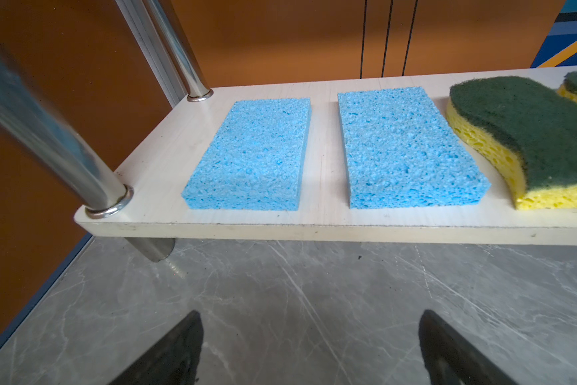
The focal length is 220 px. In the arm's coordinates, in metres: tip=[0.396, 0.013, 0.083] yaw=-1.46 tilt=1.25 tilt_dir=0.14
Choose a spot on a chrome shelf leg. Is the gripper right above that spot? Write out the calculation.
Chrome shelf leg: pixel (69, 148)
Spot straight below the gripper: (317, 364)
Offset right in the picture ~ -0.139 m
Offset up in the picture ~ 0.081 m
Picture right, in the arm's axes = (cos(yaw), sin(yaw)) = (cos(-1.46), sin(-1.46)) = (0.111, -0.994)
Picture up, in the arm's axes = (-sin(yaw), cos(yaw)) = (0.994, 0.111)
Move = offset right * picture right + offset up * picture up = -0.139 * (0.111, -0.994) + 0.081 * (0.994, 0.111) = (0.065, 0.147) m
Target = tip + move = (0.396, 0.013) + (0.065, 0.147) = (0.461, 0.160) m
Distance to move = sqrt(0.065**2 + 0.147**2) = 0.161 m
Lined up (within 0.02 m)? 0.161 >= 0.02, so no
